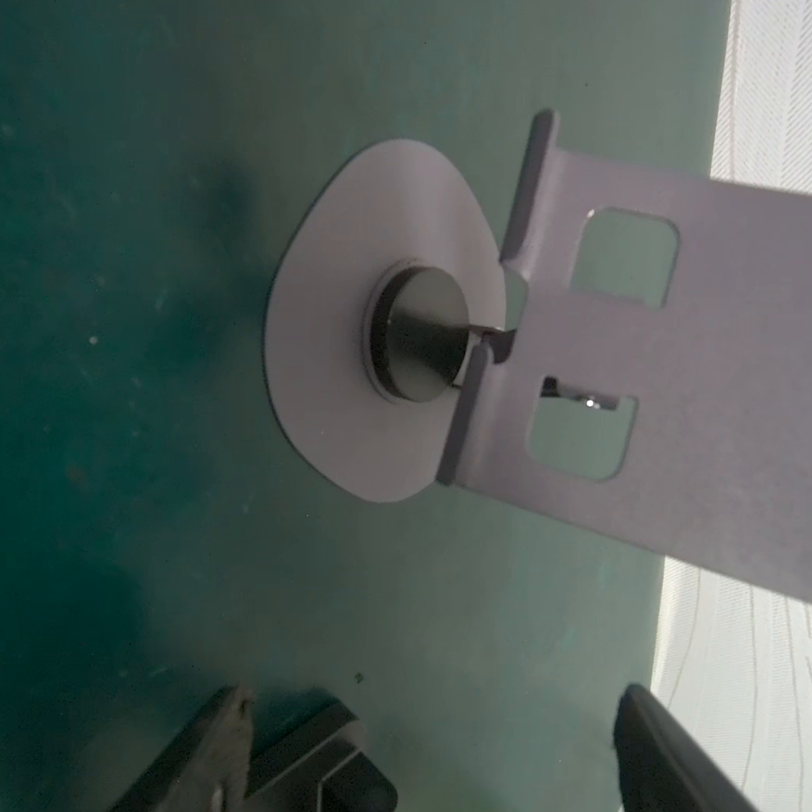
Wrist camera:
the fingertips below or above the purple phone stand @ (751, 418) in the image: below
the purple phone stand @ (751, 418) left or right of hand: right
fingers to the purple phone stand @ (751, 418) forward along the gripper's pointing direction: 11 mm
